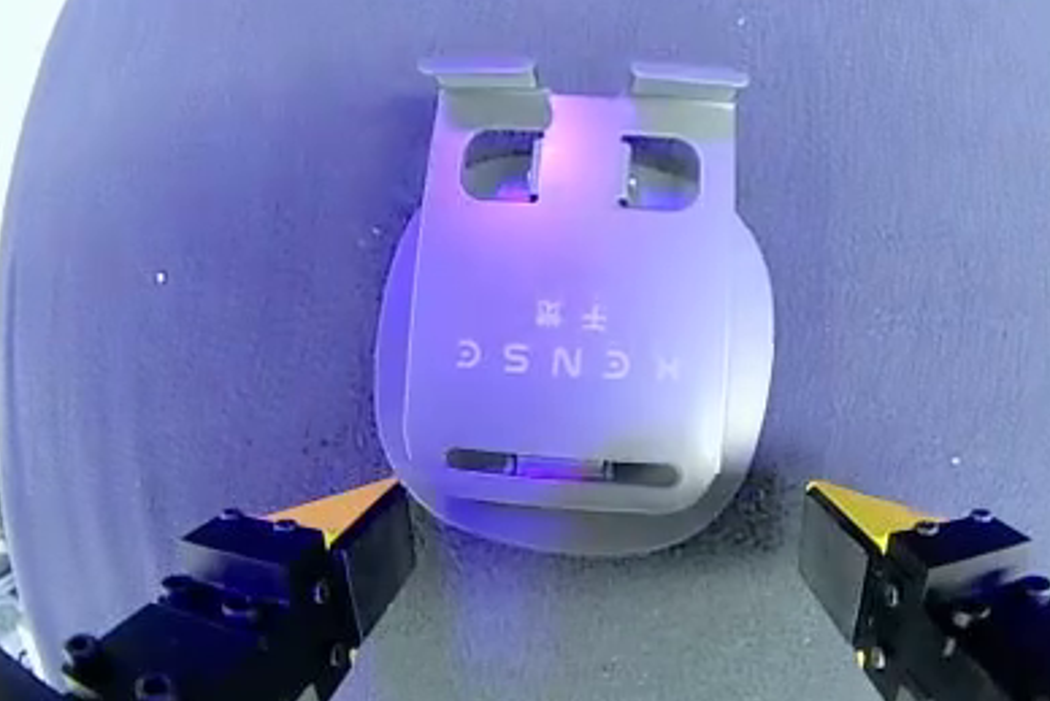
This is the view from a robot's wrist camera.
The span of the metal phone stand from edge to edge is 3 inches.
